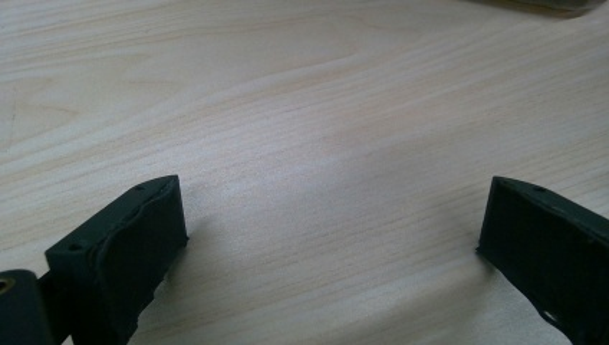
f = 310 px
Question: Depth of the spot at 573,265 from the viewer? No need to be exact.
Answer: 6 centimeters

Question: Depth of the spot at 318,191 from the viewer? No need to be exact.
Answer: 11 centimeters

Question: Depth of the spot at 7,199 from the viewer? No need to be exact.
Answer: 11 centimeters

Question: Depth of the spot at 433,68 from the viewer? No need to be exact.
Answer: 13 centimeters

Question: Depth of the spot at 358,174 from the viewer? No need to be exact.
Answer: 11 centimeters

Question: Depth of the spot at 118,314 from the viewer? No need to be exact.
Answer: 6 centimeters

